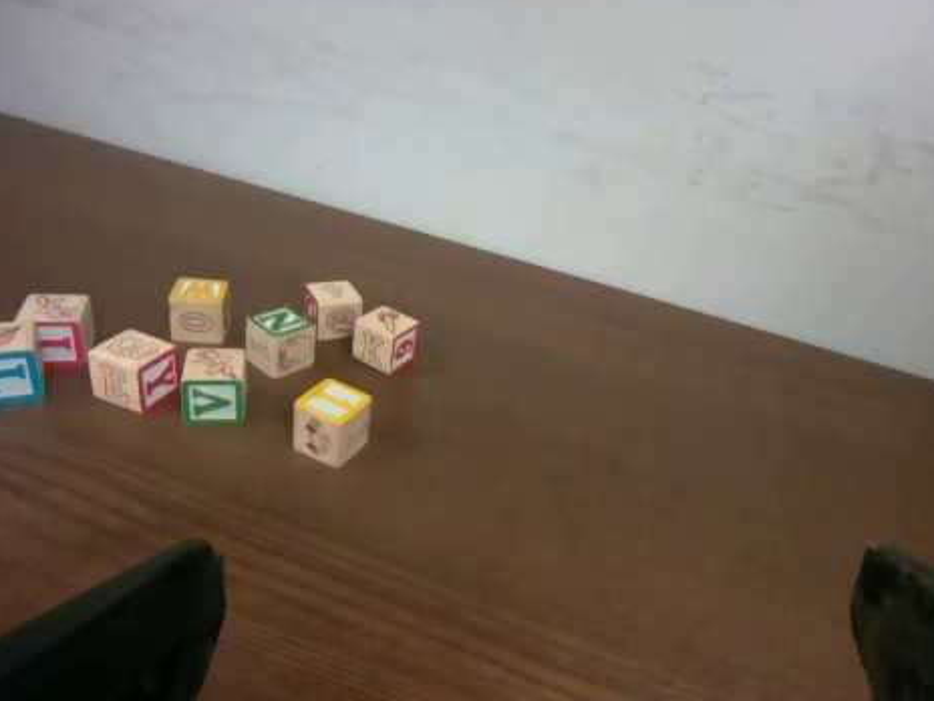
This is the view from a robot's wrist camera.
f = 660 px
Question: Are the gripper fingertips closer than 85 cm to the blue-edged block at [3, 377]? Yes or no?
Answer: yes

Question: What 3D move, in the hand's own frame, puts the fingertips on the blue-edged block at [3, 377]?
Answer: left by 27.1 cm, then down by 8.4 cm, then forward by 21.5 cm

